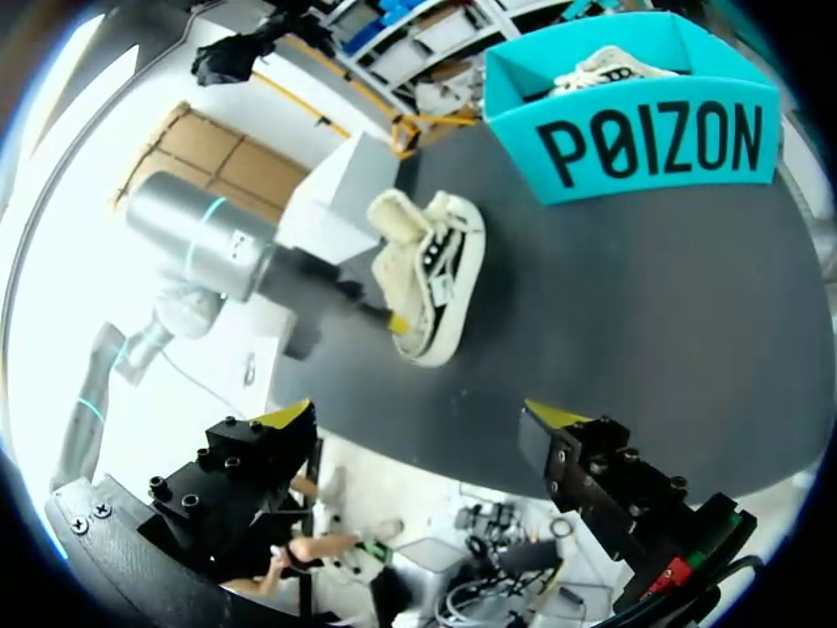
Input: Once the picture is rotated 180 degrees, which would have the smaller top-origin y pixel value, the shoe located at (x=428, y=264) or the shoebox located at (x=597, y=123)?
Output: The shoe.
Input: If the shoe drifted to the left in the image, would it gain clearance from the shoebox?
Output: Yes.
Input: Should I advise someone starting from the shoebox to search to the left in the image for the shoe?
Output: Yes.
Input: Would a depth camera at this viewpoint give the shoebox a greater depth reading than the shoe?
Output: No.
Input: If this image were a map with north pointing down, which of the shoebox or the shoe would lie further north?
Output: The shoe.
